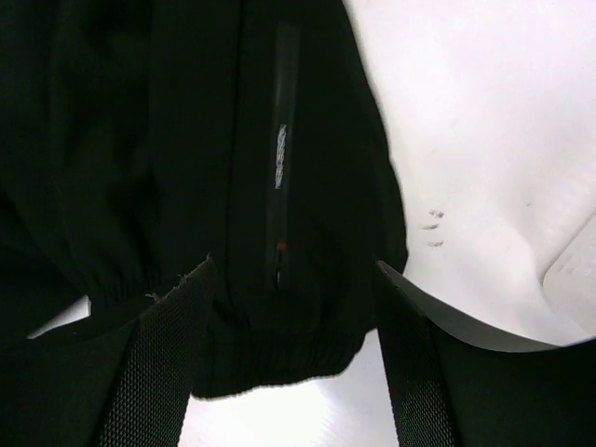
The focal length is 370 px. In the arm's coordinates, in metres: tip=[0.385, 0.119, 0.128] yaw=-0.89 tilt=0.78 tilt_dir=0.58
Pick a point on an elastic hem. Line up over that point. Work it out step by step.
Elastic hem: pixel (280, 358)
Spot straight below the gripper: (285, 242)
Gap right in the picture ≈ -0.003 m
Gap up in the picture ≈ -0.069 m
Picture right, in the arm's axes = (cos(yaw), sin(yaw)) = (cos(-0.89), sin(-0.89)) = (0.629, -0.777)
Picture up, in the arm's axes = (-sin(yaw), cos(yaw)) = (0.777, 0.629)
Move = gap right × picture right + gap up × picture up = -0.003 × (0.629, -0.777) + (-0.069) × (0.777, 0.629) = (-0.056, -0.041) m
Target = tip + move = (0.385, 0.119) + (-0.056, -0.041) = (0.329, 0.078) m
Length of the move = √((-0.056)² + (-0.041)²) = 0.069 m
Lined up before the move (within 0.02 m)? 0.069 ≥ 0.02, so no
